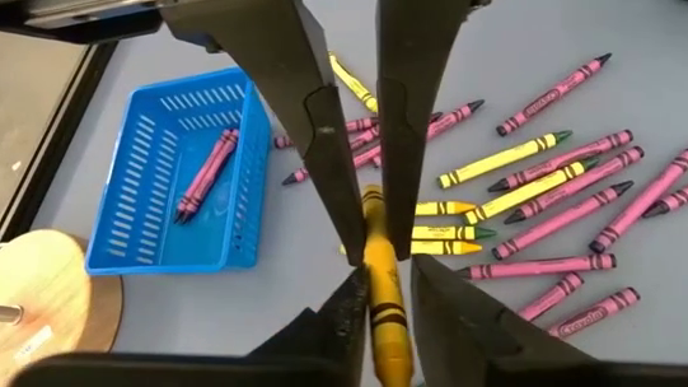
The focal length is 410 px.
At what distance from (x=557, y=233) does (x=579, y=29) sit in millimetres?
156

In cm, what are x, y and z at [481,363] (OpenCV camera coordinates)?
(2.0, 2.5, 6.0)

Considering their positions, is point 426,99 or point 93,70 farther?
point 93,70

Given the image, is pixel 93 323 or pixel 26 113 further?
pixel 26 113

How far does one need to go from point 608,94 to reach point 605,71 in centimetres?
1.9

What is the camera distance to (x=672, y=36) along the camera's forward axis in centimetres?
27.9

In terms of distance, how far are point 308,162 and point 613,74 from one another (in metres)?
0.268

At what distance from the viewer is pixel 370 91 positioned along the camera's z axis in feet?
1.092

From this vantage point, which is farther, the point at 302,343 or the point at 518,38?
the point at 518,38

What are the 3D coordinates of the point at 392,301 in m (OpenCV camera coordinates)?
(0.010, 0.023, 0.089)

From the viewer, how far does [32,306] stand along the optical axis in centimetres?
30.8

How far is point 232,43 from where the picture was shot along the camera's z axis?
94 millimetres

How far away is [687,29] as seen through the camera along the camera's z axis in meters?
0.278

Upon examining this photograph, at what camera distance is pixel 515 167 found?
0.276 metres

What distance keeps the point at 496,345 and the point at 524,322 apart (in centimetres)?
1.1

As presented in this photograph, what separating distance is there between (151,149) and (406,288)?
0.234 m

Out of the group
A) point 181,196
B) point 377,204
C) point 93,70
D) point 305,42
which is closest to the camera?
point 305,42

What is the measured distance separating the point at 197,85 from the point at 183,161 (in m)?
0.074

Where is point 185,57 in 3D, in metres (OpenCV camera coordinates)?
(-0.160, -0.136, 0.413)

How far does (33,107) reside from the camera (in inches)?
73.05

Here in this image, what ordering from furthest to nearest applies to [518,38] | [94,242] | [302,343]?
1. [518,38]
2. [94,242]
3. [302,343]

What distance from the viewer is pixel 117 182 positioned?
308mm

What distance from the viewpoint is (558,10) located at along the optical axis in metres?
0.311
